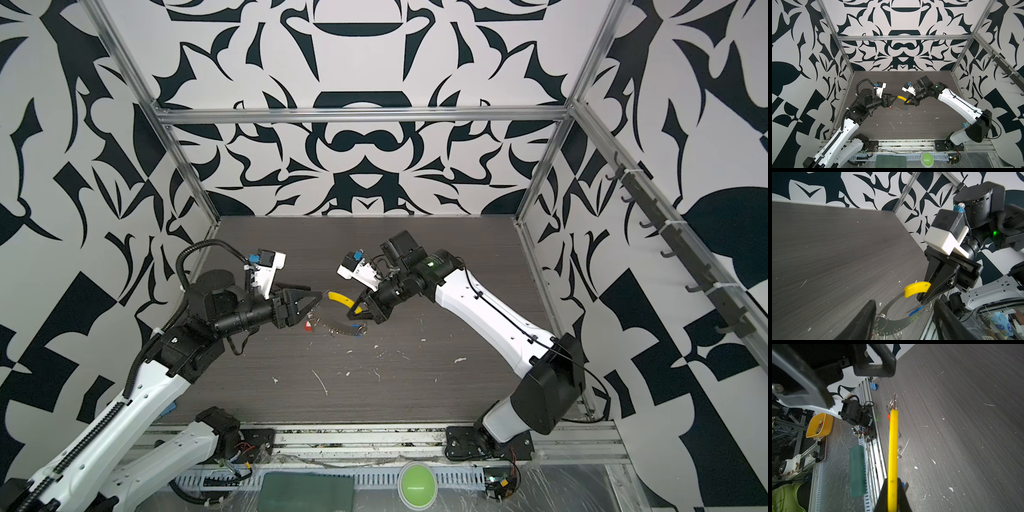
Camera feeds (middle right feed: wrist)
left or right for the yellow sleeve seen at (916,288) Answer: right
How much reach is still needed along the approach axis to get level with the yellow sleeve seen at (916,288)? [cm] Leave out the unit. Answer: 4.0
